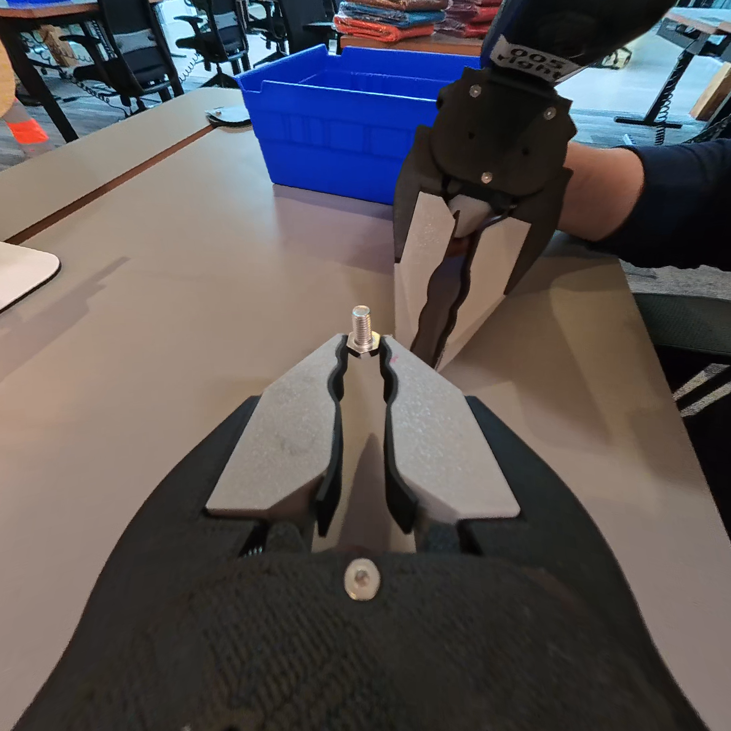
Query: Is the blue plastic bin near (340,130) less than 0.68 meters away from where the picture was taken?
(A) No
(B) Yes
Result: (B)
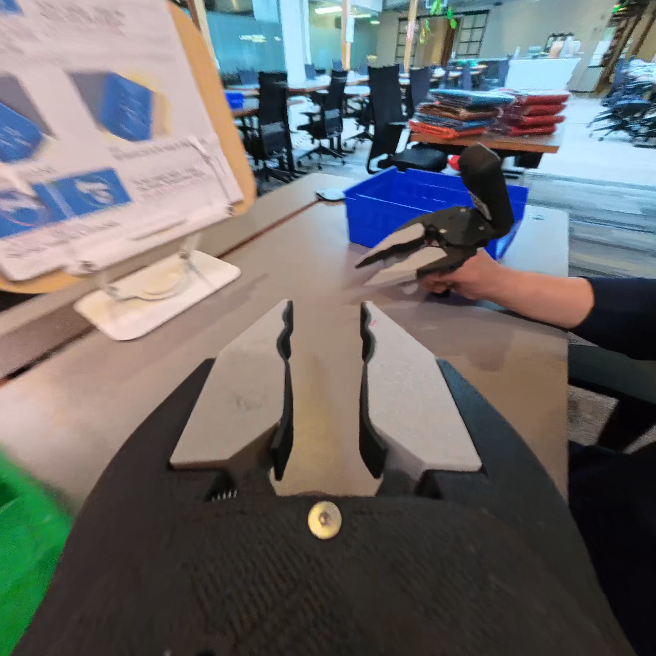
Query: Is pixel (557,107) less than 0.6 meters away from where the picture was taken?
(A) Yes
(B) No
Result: (B)
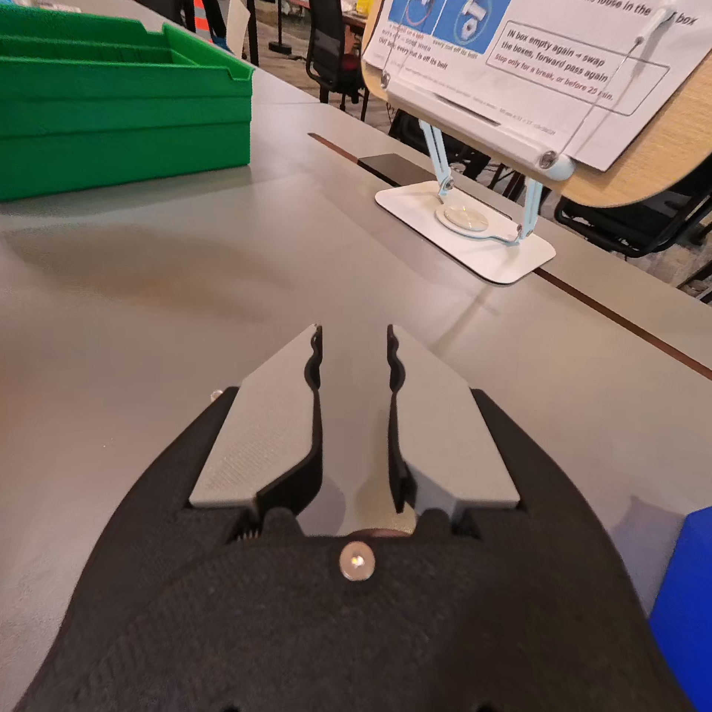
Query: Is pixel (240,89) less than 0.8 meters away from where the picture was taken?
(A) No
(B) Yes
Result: (B)
